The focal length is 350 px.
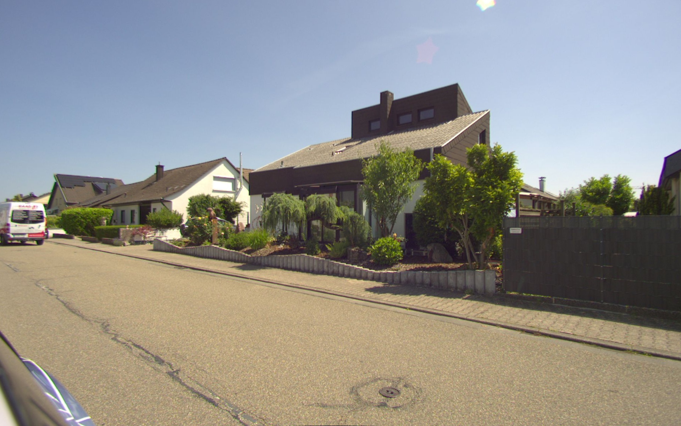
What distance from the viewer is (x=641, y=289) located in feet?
18.2

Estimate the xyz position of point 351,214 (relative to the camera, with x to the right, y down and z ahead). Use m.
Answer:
(0.57, 0.08, 12.52)

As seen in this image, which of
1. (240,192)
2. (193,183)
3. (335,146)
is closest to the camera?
(335,146)

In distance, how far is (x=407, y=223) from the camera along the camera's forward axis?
13.8 metres

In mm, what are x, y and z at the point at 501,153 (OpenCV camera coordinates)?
(3584, -1230, 7628)

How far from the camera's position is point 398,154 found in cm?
1079

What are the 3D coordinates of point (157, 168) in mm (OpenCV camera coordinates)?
(-18434, -4386, 36712)

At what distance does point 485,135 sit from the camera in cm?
1645

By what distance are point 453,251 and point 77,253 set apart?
17.6 meters

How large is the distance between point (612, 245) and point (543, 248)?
998 mm

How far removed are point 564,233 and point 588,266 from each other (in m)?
0.63

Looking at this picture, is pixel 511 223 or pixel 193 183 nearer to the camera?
pixel 511 223

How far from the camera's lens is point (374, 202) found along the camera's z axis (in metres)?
11.6

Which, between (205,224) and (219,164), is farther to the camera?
(219,164)

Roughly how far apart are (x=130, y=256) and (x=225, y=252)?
16.9ft

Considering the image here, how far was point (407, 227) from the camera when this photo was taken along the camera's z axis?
40.7 ft

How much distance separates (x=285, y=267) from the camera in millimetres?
11066

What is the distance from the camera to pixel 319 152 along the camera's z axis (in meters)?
21.3

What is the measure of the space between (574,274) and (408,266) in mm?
4037

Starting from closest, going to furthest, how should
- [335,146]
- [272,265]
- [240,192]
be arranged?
[272,265] → [335,146] → [240,192]

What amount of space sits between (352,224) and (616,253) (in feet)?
26.4

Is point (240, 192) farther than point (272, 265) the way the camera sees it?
Yes

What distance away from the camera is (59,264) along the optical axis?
12526 millimetres
